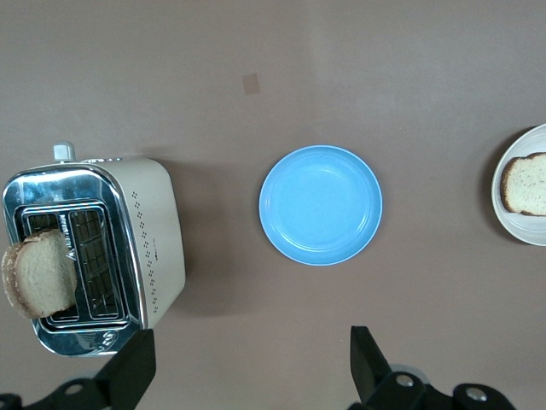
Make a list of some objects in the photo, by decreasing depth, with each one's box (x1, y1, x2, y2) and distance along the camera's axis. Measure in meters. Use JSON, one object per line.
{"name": "blue plate", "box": [259, 145, 382, 266], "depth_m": 0.548}
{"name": "white plate", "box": [491, 124, 546, 246], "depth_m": 0.536}
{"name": "bread slice", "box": [501, 152, 546, 216], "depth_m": 0.520}
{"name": "silver toaster", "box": [3, 142, 185, 356], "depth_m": 0.390}
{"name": "bread slice", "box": [2, 230, 77, 319], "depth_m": 0.383}

